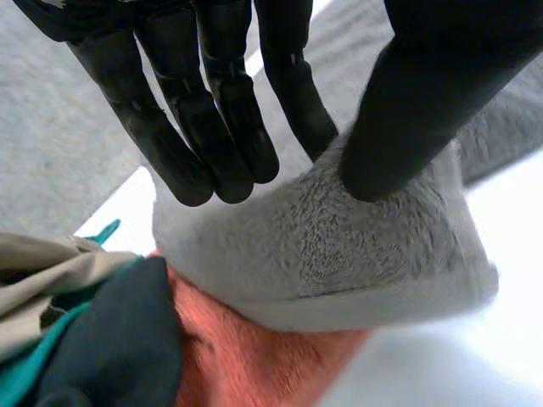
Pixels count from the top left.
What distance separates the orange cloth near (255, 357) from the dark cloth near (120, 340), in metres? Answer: 0.065
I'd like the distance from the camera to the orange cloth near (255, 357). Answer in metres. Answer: 0.143
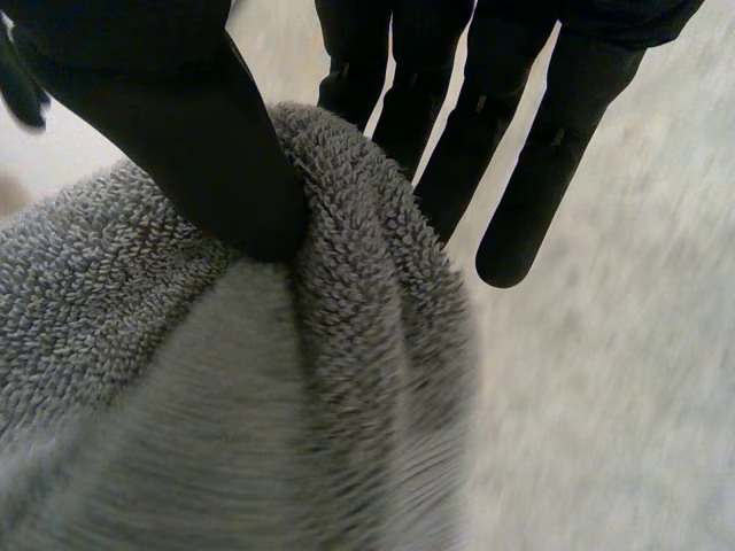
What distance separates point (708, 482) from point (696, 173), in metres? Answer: 0.314
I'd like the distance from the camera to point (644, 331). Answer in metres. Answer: 0.480
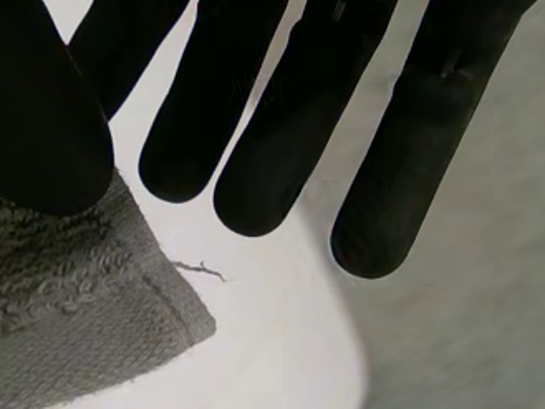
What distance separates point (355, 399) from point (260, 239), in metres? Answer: 0.188
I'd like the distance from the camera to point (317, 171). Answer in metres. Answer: 0.601
